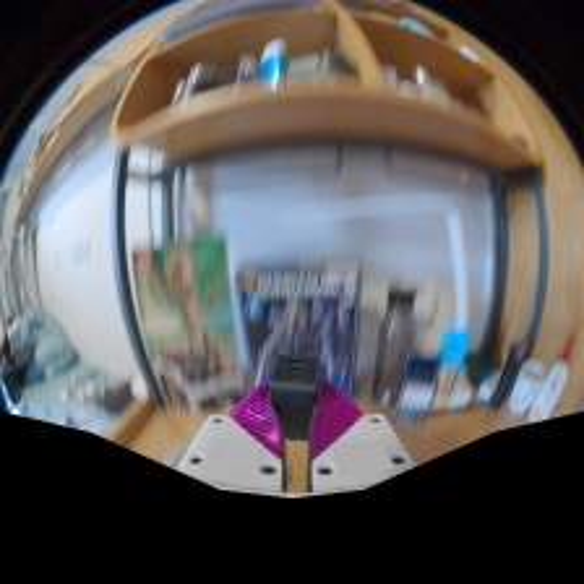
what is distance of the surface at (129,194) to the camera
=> approx. 57.5 cm
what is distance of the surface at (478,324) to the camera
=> approx. 54.6 cm
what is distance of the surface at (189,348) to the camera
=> approx. 45.0 cm
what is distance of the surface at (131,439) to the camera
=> approx. 32.2 cm
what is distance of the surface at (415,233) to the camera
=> approx. 53.9 cm
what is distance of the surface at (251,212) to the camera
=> approx. 56.2 cm
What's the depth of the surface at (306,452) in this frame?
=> approx. 36.4 cm
